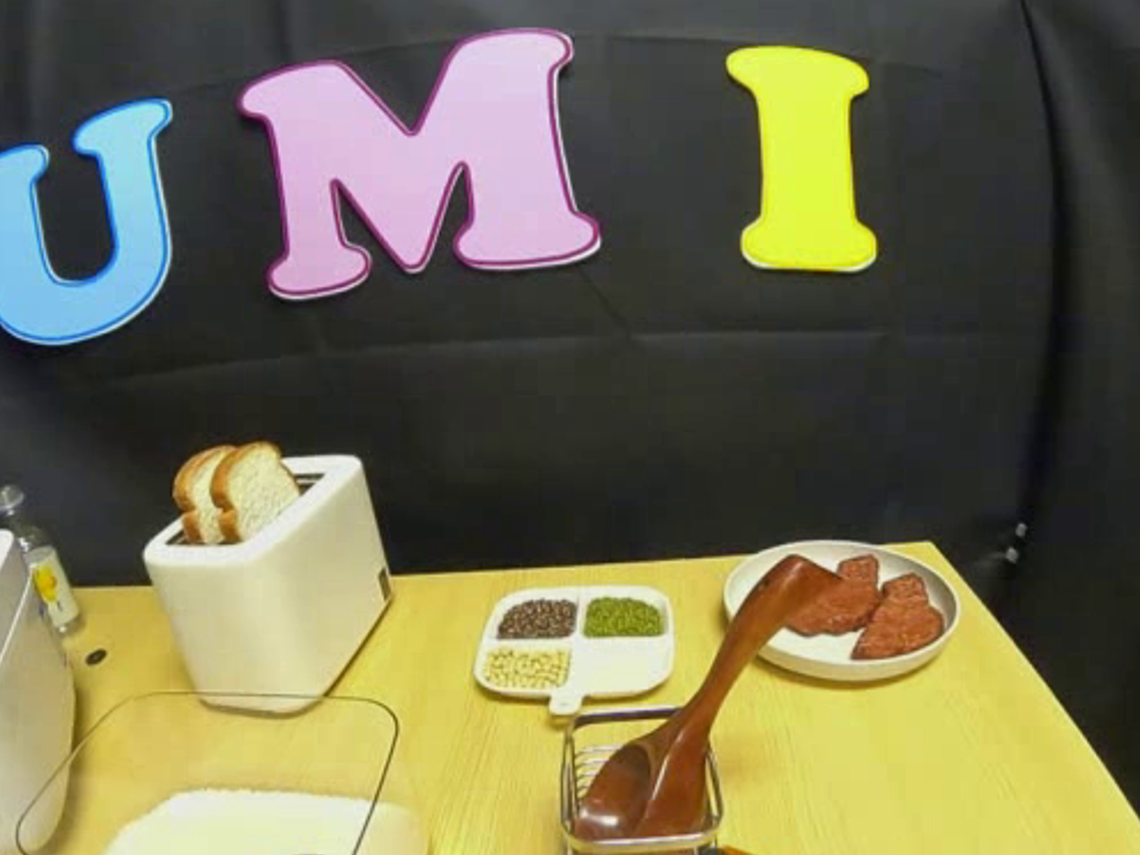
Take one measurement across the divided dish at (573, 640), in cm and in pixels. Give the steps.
Actual size ≈ 16.3 cm
Opposite edges: (476, 655), (675, 645)
Size in pixels = √((675 − 476)² + (655 − 645)²) = 199 px
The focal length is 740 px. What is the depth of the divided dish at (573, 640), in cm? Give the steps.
Distance = focal length × actual size / size in pixels = 740 × 16.3 / 199 = 60.6 cm
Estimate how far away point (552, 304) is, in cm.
74.5
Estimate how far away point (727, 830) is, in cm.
39.4
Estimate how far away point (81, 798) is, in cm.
43.1
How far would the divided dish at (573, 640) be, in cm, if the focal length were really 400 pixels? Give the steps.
Distance = focal length × actual size / size in pixels = 400 × 16.3 / 199 = 32.8 cm
